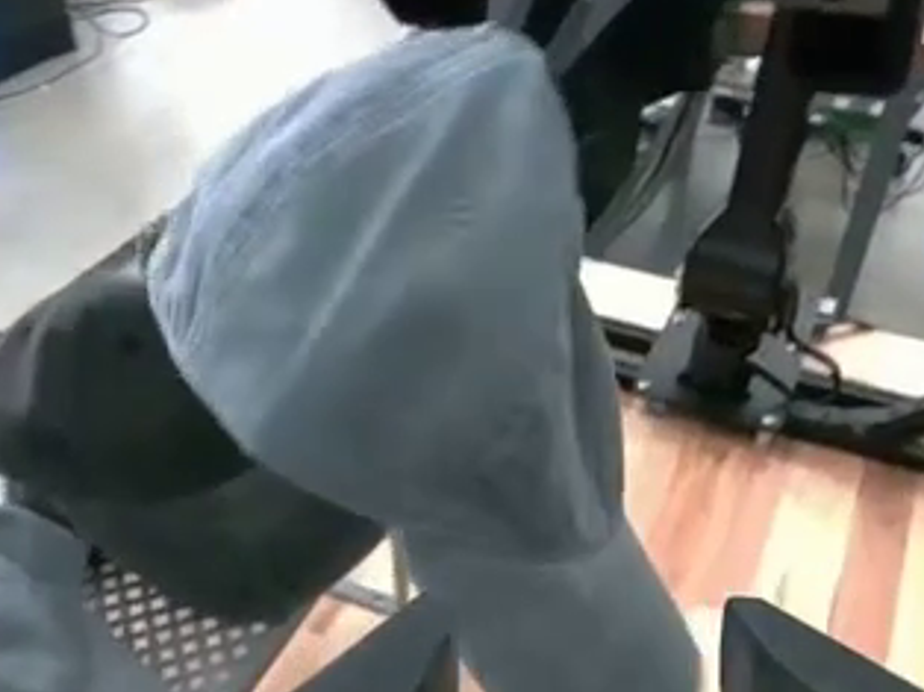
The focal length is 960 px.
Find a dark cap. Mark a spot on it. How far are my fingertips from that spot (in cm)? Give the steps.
Where the fingertips would meet: pixel (591, 655), depth ~ 11.0 cm
Dark cap: pixel (101, 425), depth ~ 44.6 cm
Forward = object depth - fingertip depth = 44.6 - 11.0 = 33.6 cm
Right of the fingertips ~ -19.8 cm
Down from the fingertips ~ -4.8 cm
Distance = sqrt(forward**2 + right**2 + down**2) = sqrt(33.6**2 + (-19.8)**2 + (-4.8)**2) = 39.3 cm
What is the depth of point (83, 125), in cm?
306.6
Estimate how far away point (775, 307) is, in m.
0.71
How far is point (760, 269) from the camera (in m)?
0.70
